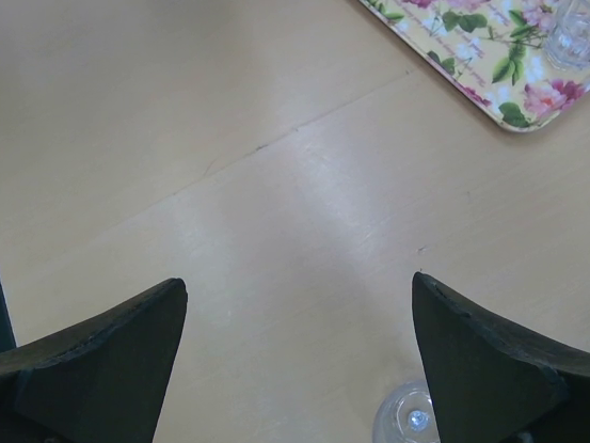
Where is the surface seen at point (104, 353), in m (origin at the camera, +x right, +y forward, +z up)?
(-0.042, 0.092, -0.029)

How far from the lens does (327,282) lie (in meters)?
0.322

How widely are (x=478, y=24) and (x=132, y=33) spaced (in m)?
0.321

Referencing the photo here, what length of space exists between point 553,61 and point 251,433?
37.1 cm

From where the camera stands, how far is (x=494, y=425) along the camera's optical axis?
0.262 feet

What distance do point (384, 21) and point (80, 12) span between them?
0.308 meters

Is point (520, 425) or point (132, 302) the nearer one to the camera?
point (520, 425)

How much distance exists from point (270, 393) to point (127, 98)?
293 mm

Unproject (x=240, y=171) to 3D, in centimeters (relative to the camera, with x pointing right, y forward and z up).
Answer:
(-4.6, 35.9, 4.2)

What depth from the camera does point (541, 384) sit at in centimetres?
6.3

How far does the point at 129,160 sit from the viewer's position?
1.256 feet

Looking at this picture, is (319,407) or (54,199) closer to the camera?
(319,407)

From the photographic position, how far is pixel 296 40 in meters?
0.383

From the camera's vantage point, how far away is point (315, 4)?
1.274 feet

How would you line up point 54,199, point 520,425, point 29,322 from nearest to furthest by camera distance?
point 520,425, point 29,322, point 54,199

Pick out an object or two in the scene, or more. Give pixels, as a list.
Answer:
- glass [409,433]

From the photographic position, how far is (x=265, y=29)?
15.43 inches

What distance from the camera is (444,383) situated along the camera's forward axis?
0.111 m
